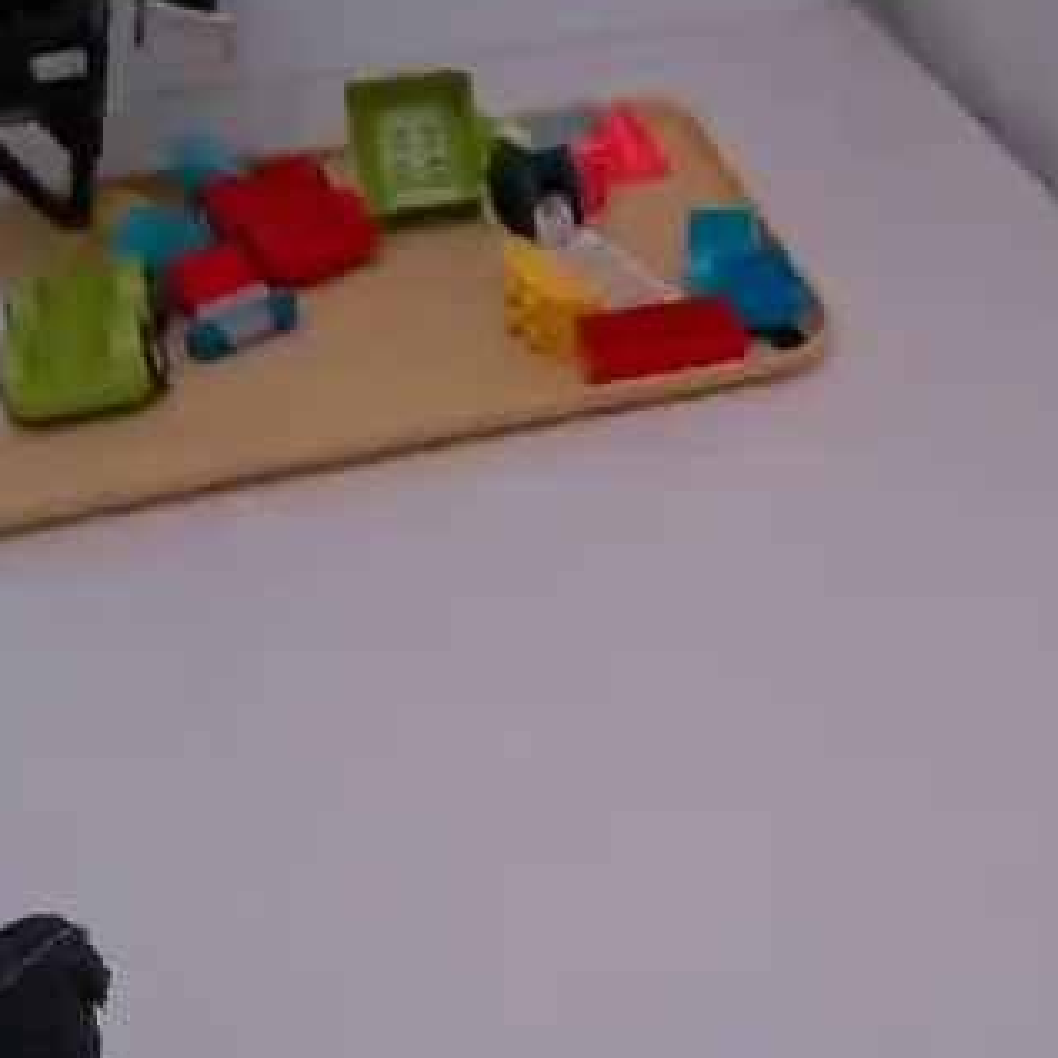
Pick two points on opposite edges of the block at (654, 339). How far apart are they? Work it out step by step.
Physical size ≈ 6.9 cm
Edges: (577, 351), (742, 326)
Apparent size = √((742 − 577)² + (351 − 326)²) = 167 px
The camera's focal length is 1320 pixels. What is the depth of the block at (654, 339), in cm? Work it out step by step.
Depth = focal length × physical size ÷ apparent size = 1320 × 6.9 ÷ 167 = 54.5 cm
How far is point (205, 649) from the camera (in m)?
0.439
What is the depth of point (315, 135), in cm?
74.1
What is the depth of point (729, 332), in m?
0.544
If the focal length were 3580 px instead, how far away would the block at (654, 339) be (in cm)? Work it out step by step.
Depth = focal length × physical size ÷ apparent size = 3580 × 6.9 ÷ 167 = 147.9 cm
